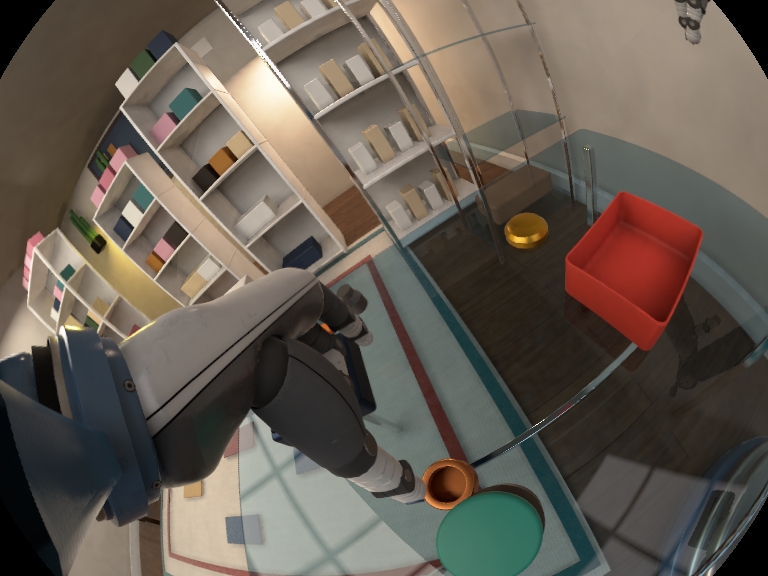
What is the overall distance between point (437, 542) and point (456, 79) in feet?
7.453

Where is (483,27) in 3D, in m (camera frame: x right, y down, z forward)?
(0.544, -1.425, 0.859)

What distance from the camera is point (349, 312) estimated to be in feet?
0.738

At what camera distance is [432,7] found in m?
0.978

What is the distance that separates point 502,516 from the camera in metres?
0.106

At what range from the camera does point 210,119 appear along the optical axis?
4.622ft

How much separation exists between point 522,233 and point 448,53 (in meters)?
1.876

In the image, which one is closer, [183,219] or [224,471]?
[224,471]

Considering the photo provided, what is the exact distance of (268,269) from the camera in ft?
6.314

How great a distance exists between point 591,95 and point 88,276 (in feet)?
14.463

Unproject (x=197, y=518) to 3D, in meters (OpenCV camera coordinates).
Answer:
(-1.323, 1.635, 1.005)

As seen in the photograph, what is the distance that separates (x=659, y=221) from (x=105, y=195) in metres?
2.950

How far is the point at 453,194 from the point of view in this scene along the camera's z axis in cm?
138.6

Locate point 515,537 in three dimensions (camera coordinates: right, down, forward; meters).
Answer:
(0.079, 0.149, 0.092)

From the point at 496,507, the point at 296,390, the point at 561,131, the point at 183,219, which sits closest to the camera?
the point at 296,390

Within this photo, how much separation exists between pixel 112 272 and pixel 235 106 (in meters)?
3.627

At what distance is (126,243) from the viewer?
4.974 ft

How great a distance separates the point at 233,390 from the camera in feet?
0.233

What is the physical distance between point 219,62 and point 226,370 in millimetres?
3504

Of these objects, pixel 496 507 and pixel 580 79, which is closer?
pixel 496 507

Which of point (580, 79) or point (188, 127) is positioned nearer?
point (580, 79)

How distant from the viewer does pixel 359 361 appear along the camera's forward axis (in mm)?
334

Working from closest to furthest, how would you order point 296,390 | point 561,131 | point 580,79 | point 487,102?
point 296,390 → point 580,79 → point 561,131 → point 487,102
